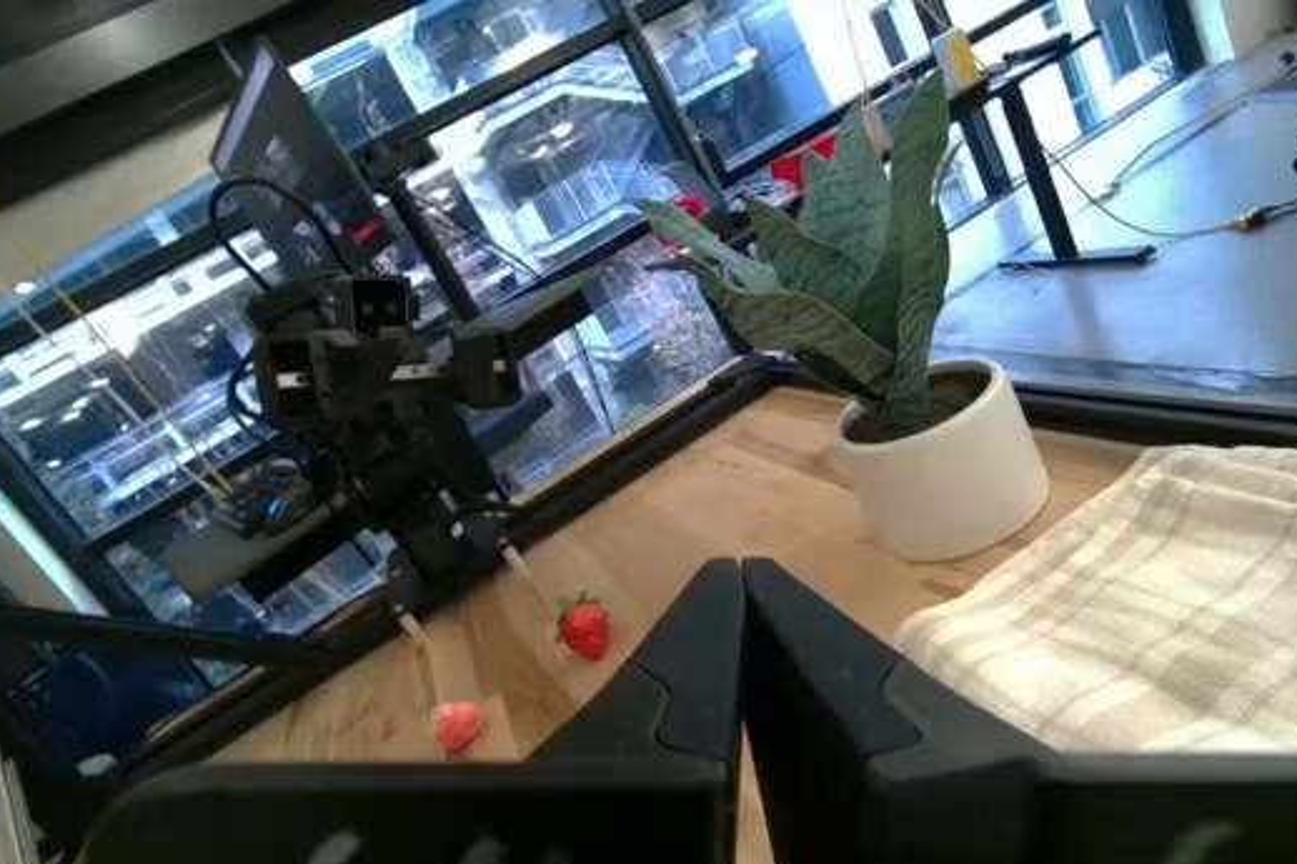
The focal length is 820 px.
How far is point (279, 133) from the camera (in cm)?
128.1
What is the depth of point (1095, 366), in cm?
245.4
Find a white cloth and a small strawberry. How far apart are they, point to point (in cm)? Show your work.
White cloth: pixel (1218, 617), depth ≈ 28.1 cm
Small strawberry: pixel (584, 617), depth ≈ 52.1 cm
Gap in the image plane ≈ 25.0 cm
Depth gap = 52.1 - 28.1 = 24.0 cm
Total distance = √(gap in the image plane² + depth gap²) = √(25.0² + 24.0²) = 34.7 cm
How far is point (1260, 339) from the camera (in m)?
2.13
